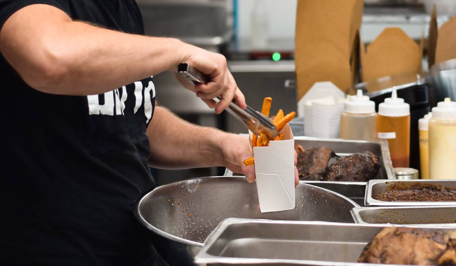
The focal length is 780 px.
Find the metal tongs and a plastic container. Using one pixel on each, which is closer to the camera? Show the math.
Metal tongs: pixel (233, 108), depth ≈ 166.7 cm
Plastic container: pixel (395, 129), depth ≈ 215.8 cm
Depths: 166.7 < 215.8
Closer to the camera: metal tongs
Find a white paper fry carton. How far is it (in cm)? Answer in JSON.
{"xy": [276, 173], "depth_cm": 166.3}
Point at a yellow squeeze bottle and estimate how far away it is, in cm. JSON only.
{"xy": [424, 145], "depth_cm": 209.3}
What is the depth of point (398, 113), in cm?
212.7
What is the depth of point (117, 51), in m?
1.475
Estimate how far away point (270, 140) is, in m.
1.681
